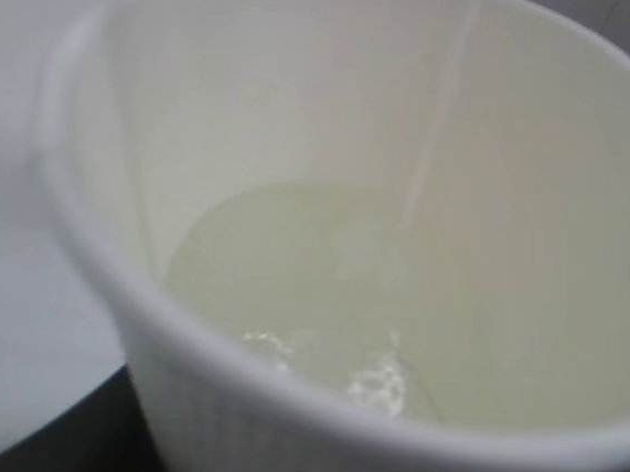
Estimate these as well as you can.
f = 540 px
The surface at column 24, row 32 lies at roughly 0.43 meters from the camera.
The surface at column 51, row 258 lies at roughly 0.27 meters from the camera.
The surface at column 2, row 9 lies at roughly 0.45 meters from the camera.
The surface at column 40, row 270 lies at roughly 0.26 meters from the camera.
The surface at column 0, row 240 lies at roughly 0.27 meters from the camera.
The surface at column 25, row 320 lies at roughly 0.24 meters from the camera.
